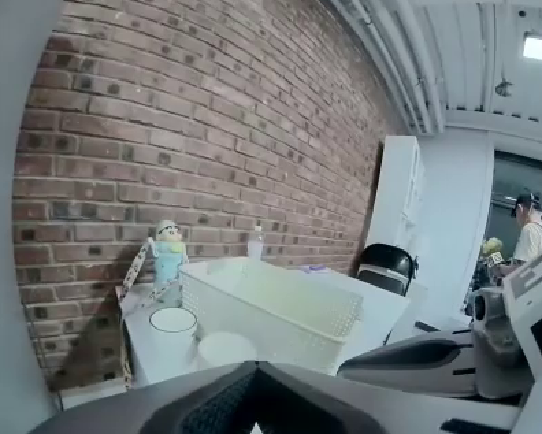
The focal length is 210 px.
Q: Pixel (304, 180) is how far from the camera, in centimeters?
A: ~109.1 centimeters.
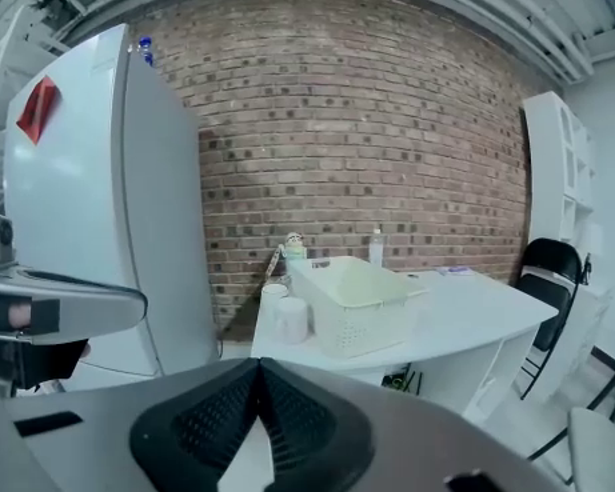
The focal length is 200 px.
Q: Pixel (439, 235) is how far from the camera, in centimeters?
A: ~103.8 centimeters.
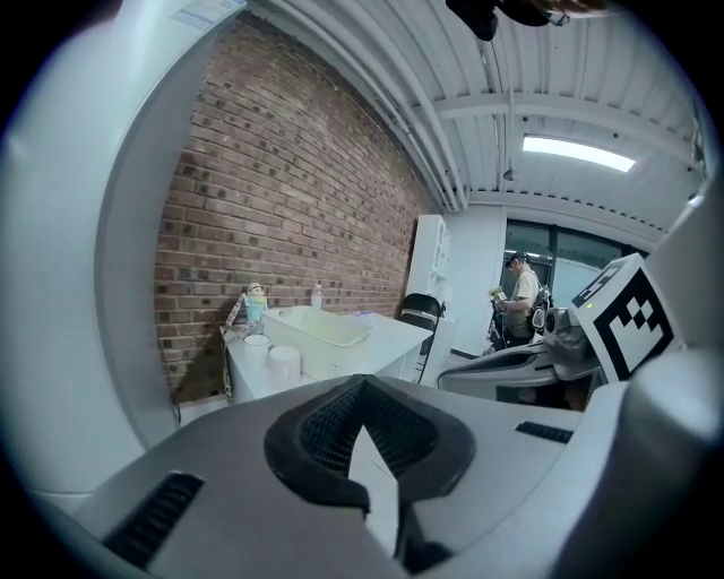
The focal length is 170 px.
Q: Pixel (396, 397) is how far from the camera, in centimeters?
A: ~7.6 centimeters.
